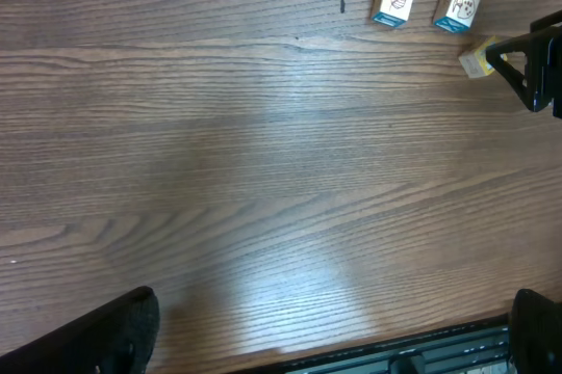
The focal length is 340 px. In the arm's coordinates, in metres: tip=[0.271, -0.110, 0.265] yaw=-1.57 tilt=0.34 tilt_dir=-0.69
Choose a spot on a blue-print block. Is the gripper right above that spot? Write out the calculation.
Blue-print block: pixel (445, 22)
Where the gripper would land: (271, 169)
Gap right in the image ≈ 0.180 m
Gap up in the image ≈ 0.153 m
Image right, in the arm's axes = (cos(yaw), sin(yaw)) = (cos(-1.57), sin(-1.57)) = (0.001, -1.000)
Image up, in the arm's axes = (-sin(yaw), cos(yaw)) = (1.000, 0.001)
Move = gap right · image right + gap up · image up = 0.180 · (0.001, -1.000) + 0.153 · (1.000, 0.001) = (0.153, -0.180) m
New position = tip + move = (0.271, -0.110) + (0.153, -0.180) = (0.424, -0.290) m
Distance to move = √(0.153² + (-0.180)²) = 0.236 m
Lined up (within 0.02 m)? 0.236 ≥ 0.02, so no
